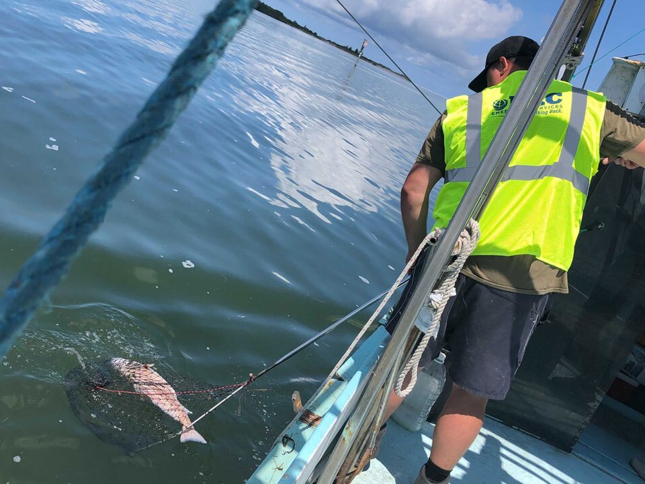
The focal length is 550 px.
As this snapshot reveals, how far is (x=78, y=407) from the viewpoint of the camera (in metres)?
3.36

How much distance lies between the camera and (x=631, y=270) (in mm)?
3541

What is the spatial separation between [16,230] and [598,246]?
4648 mm

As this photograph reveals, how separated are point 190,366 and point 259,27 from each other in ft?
150

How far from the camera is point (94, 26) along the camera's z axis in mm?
15393

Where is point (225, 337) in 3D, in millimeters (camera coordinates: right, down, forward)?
(-866, 853, 4876)

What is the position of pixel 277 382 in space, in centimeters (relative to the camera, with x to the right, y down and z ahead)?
(-37, 116, 456)

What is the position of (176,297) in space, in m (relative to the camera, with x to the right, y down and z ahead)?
(-1.36, 0.52, 5.09)

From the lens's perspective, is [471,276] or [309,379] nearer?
[471,276]

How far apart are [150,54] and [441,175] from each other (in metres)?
14.2

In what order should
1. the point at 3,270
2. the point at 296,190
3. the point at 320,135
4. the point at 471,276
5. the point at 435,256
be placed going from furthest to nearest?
the point at 320,135 → the point at 296,190 → the point at 3,270 → the point at 471,276 → the point at 435,256

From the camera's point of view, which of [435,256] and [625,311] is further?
[625,311]

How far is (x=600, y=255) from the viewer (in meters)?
3.58

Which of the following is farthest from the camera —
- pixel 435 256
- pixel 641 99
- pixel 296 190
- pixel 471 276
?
pixel 296 190

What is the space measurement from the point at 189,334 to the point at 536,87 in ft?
12.2

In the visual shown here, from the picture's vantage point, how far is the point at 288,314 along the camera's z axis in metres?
5.71

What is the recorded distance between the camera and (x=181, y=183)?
7410 mm

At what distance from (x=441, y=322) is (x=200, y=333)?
9.33 feet

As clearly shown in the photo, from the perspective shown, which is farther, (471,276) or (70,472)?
(70,472)

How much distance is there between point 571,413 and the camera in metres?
3.75

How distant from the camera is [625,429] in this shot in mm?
4572

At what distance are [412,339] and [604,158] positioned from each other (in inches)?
50.3

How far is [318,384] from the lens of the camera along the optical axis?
4.81 m
